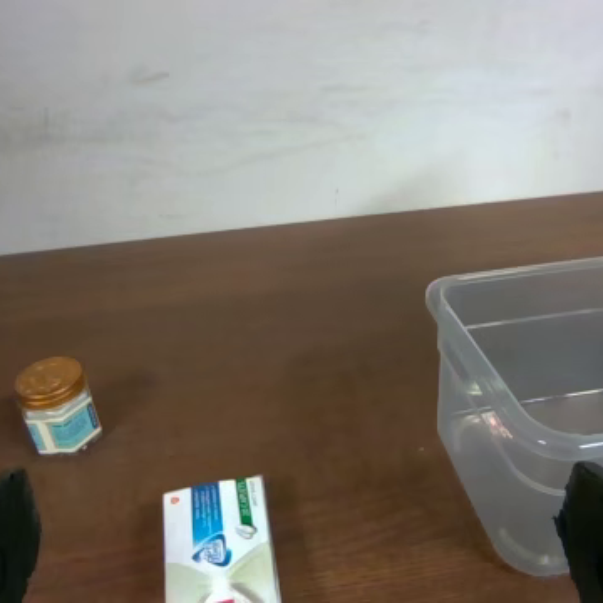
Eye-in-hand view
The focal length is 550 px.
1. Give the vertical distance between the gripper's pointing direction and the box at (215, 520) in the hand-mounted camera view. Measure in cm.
13.2 down
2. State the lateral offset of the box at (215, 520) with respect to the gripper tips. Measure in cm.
4.2 to the left
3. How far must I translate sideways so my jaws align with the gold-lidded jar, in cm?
14.2 to the left
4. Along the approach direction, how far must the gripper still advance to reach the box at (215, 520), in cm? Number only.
11.4
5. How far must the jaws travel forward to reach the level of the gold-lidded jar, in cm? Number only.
18.3
